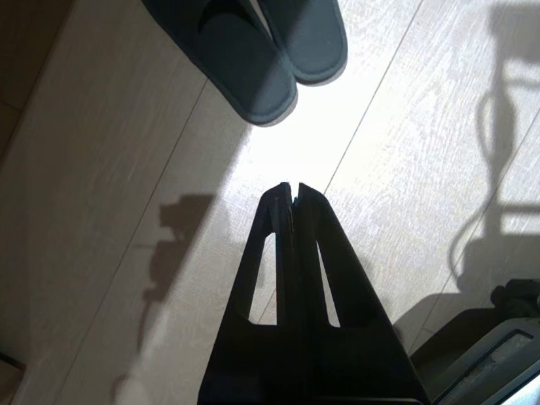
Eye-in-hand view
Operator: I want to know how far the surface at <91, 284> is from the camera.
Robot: 54.4 cm
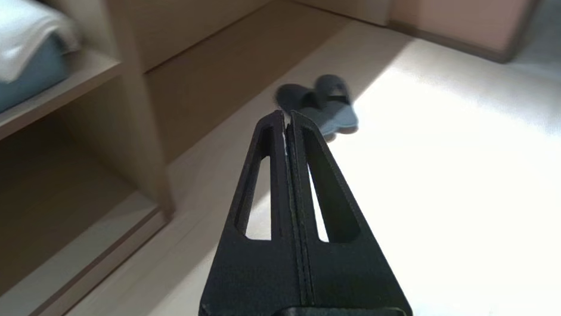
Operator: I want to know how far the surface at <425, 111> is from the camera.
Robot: 120.9 cm
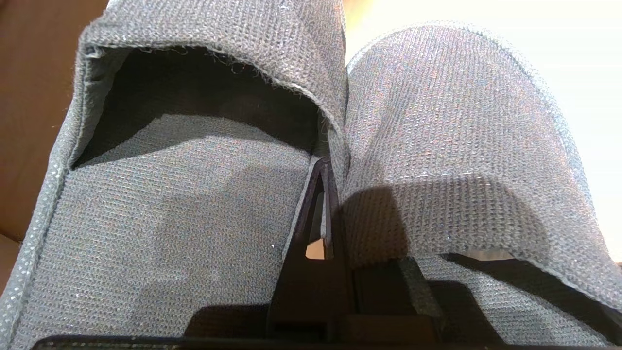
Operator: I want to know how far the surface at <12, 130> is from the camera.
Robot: 58.8 cm
